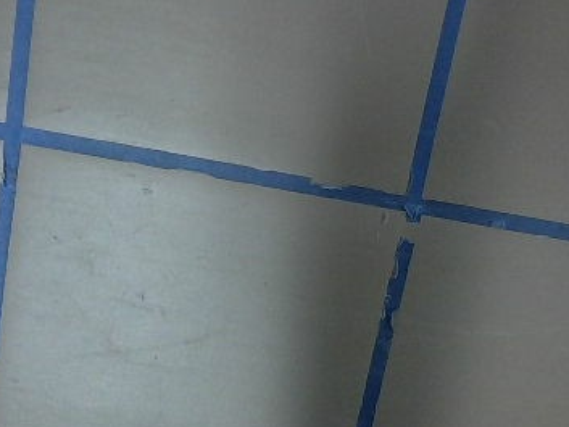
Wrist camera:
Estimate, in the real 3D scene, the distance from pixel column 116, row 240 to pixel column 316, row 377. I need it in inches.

5.9 inches.

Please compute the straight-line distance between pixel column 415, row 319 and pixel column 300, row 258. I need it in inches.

3.2 inches.

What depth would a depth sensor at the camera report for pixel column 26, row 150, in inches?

17.2 inches.

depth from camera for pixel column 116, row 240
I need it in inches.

17.6 inches.

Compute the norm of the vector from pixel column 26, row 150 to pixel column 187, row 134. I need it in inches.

3.7 inches.

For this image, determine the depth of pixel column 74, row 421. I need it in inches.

18.5 inches.

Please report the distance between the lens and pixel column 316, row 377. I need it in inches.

18.5 inches.

